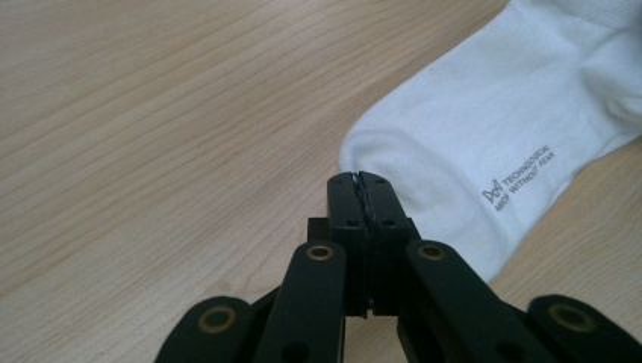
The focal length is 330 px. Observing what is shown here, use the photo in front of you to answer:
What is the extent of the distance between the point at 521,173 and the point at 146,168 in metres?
0.176

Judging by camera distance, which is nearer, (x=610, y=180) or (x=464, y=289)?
(x=464, y=289)

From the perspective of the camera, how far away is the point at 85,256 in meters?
0.140

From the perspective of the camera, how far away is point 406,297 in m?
0.074

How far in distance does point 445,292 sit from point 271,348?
33 millimetres

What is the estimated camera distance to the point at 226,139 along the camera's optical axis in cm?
16.3

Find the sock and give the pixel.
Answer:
(483, 129)

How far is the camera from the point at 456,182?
13.9 cm

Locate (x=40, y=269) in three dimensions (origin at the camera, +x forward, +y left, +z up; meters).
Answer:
(0.138, 0.119, -0.037)

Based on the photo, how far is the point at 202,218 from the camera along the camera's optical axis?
148 millimetres

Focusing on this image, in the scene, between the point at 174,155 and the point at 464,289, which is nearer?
the point at 464,289

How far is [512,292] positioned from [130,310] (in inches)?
6.16

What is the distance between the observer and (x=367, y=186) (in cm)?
9.8

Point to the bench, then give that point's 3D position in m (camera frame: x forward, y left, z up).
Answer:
(150,129), at (0.164, 0.086, 0.026)

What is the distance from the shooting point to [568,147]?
0.529ft

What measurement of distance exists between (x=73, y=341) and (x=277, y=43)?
0.170 m

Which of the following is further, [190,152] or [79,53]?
[79,53]

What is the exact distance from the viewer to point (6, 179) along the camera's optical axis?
15.3 centimetres

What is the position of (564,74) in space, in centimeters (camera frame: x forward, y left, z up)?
(17.2, -12.8, 5.6)
